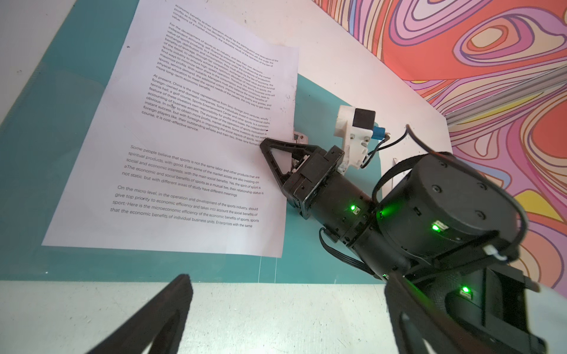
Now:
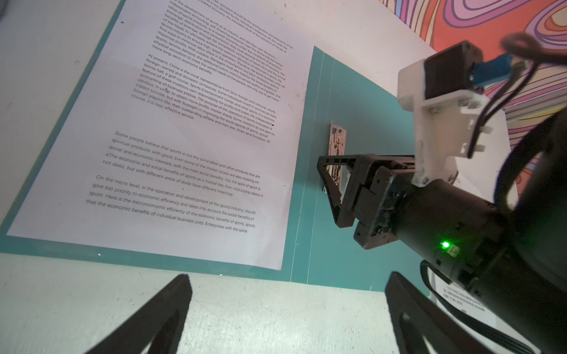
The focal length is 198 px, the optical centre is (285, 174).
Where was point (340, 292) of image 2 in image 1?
[307, 288]
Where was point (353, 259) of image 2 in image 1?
[318, 255]
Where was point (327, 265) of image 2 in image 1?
[294, 264]
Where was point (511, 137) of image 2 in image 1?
[452, 139]
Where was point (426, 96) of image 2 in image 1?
moved
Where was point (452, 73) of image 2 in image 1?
moved
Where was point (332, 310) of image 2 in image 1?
[300, 306]
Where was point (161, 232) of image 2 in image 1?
[120, 244]
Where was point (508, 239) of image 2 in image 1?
moved
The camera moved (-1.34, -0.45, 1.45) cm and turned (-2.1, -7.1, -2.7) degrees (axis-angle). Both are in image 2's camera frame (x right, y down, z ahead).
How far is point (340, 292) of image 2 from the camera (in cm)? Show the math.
Same point in image 1: (307, 288)
Lens distortion: small, but non-square pixels can throw off triangulation
Depth by eye ~ 24.8 cm
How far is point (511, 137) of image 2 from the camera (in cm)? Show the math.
Same point in image 1: (452, 139)
Lens distortion: small
Without the rotation = (452, 139) rotated by (2.1, 7.1, 2.7) degrees = (503, 136)
Shift in x = 503 - 511 = -8 px, too small to triangulate
Depth by eye ~ 65.6 cm
